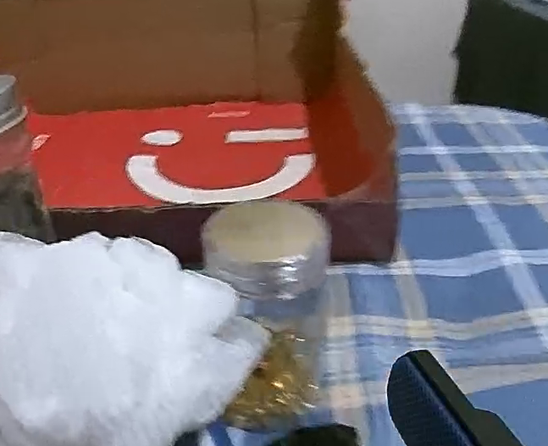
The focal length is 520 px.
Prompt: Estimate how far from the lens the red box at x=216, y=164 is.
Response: The scene depth at the red box at x=216, y=164 is 0.377 m.

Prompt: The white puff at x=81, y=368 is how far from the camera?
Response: The scene depth at the white puff at x=81, y=368 is 0.111 m.

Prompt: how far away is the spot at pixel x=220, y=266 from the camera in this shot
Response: The estimated depth of the spot at pixel x=220, y=266 from the camera is 0.159 m.

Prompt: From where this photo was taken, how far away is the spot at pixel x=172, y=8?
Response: In camera coordinates, the spot at pixel x=172, y=8 has a depth of 0.446 m.

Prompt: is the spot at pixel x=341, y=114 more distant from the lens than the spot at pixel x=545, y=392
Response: yes

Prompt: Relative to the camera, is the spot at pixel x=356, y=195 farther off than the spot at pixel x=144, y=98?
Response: no

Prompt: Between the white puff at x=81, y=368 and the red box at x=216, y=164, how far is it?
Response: In the real scene, the red box at x=216, y=164 and the white puff at x=81, y=368 are separated by 0.276 m, point to point.

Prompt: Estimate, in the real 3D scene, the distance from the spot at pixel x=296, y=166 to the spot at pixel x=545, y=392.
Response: The Euclidean distance from the spot at pixel x=296, y=166 to the spot at pixel x=545, y=392 measures 0.237 m.

